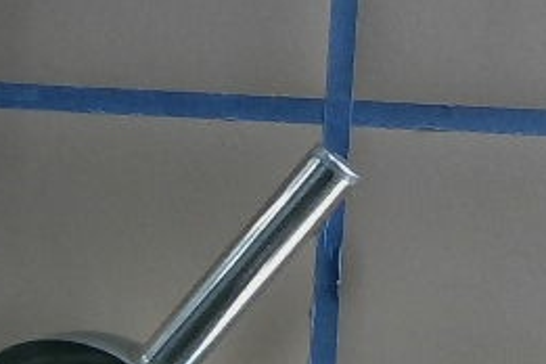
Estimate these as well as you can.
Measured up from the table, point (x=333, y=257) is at 0 millimeters.
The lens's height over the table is 368 millimeters.
